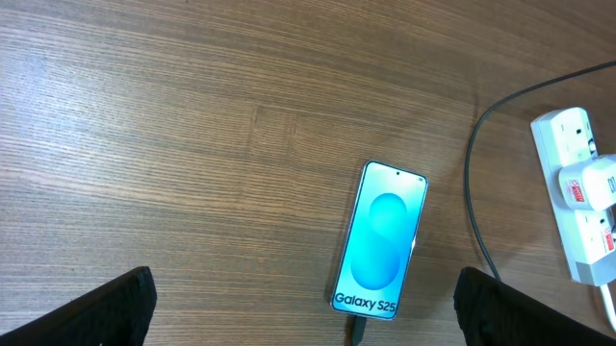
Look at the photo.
Input: By how much, and which way, is the phone off to the side of the gripper (centimetres)? Roughly is fine. Write numbers in words.
Output: Right: seven centimetres
Input: 9.7 centimetres forward along the gripper axis — would that still leave it short of the phone?
Output: Yes
